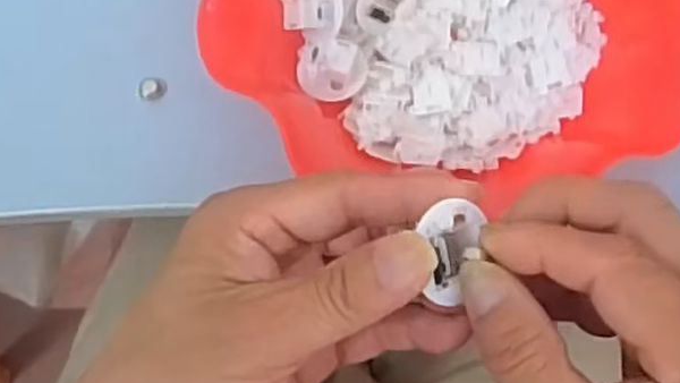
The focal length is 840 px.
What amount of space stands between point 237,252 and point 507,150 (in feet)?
0.56

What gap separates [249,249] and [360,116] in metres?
0.14

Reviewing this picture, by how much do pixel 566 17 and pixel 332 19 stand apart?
0.389ft

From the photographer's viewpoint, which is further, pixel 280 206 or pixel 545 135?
pixel 545 135

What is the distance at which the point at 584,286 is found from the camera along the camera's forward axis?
0.24 m

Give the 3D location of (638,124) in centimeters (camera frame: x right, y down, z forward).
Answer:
(13.7, -3.1, 37.7)

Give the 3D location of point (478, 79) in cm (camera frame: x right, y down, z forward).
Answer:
(6.9, -5.5, 40.8)

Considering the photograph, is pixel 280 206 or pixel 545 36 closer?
pixel 280 206

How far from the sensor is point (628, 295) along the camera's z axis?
0.23 m

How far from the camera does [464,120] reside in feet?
1.31

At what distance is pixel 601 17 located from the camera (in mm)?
411

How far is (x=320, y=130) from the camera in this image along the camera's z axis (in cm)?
37.8

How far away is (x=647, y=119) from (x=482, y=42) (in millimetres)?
90

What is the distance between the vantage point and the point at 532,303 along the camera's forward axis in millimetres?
251

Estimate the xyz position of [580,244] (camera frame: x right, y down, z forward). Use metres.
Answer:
(0.070, 0.015, 0.241)

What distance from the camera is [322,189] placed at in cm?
26.9

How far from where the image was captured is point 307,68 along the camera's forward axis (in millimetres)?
391

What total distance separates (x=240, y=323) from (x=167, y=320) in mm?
24

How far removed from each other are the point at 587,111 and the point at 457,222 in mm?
157

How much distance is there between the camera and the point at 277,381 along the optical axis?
257mm
